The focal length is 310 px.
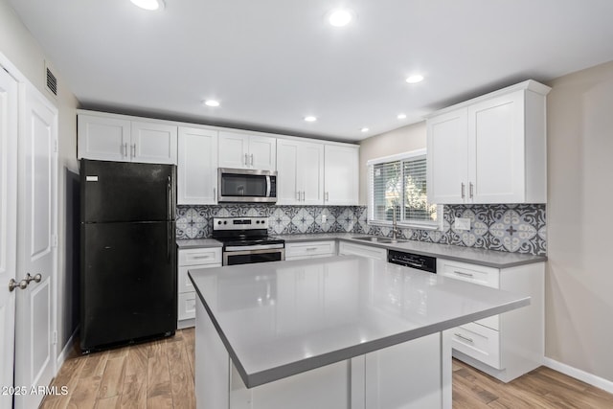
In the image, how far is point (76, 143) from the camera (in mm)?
2979

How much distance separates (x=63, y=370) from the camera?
242 centimetres

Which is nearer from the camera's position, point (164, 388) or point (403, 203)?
point (164, 388)

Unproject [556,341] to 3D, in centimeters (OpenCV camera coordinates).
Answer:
(201, 110, 245)

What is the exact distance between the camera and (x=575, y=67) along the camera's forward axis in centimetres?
229

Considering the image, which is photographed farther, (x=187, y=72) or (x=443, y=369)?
(x=187, y=72)

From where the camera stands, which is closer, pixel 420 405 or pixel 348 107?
pixel 420 405

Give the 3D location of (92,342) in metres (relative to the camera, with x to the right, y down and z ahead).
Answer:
(-1.87, 1.21, 2.67)

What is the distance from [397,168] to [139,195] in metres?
3.06

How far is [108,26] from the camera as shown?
1772 mm

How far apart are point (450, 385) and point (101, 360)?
273 cm

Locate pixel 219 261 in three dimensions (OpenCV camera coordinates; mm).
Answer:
(-963, 628, 3393)

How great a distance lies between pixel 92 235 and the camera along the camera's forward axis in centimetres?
267

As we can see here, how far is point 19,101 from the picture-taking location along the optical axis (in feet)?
5.45

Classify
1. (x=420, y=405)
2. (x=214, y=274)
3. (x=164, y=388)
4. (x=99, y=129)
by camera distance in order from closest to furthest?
(x=420, y=405) → (x=214, y=274) → (x=164, y=388) → (x=99, y=129)

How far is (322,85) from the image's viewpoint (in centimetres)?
264

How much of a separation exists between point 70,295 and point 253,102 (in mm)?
2466

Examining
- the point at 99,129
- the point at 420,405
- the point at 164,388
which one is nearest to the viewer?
the point at 420,405

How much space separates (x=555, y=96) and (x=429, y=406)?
257 cm

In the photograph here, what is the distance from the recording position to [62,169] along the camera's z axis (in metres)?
2.54

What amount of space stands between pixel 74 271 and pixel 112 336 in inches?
28.7

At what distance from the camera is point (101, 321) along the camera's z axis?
2.71 m

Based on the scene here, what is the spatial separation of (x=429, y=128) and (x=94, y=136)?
11.2ft
